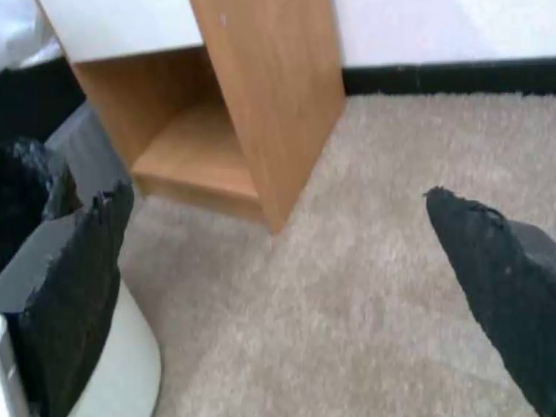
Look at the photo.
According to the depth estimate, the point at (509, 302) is 9.5 cm from the camera.
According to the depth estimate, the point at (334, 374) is 45.8 cm from the camera.
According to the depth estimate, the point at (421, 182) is 59.2 cm from the camera.
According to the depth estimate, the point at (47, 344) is 7.7 cm from the camera.
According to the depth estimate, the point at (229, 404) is 47.9 cm from the camera.
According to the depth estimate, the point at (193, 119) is 83.8 cm from the camera.
